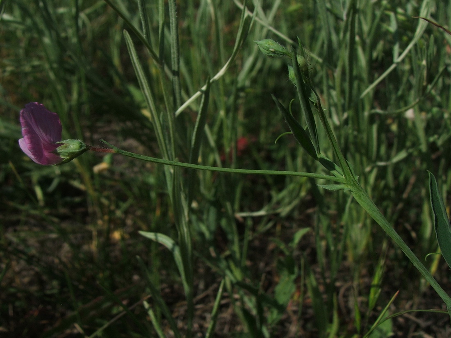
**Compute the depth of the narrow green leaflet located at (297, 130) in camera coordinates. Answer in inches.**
5.1 in.

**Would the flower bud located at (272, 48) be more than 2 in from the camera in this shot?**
Yes.

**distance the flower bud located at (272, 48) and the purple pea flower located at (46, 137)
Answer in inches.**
2.0 in.

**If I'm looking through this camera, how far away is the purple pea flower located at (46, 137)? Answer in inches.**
5.2 in.

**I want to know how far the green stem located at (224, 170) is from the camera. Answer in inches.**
4.8 in.

